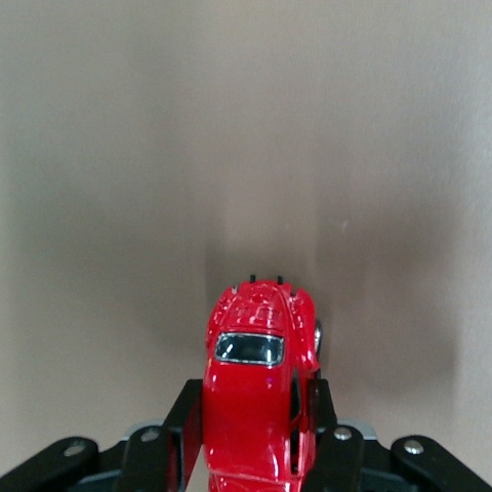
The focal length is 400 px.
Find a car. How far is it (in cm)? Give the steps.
Pixel: (262, 338)
Endpoints: (202, 382), (307, 387)
Size in pixels = √((307 − 202)² + (387 − 382)²) = 105 px
Actual size ≈ 3.8 cm
Depth = focal length × actual size / size in pixels = 400 × 3.8 / 105 = 14.5 cm
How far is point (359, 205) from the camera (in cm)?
16.1
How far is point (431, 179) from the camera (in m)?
0.15
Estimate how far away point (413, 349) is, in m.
0.16
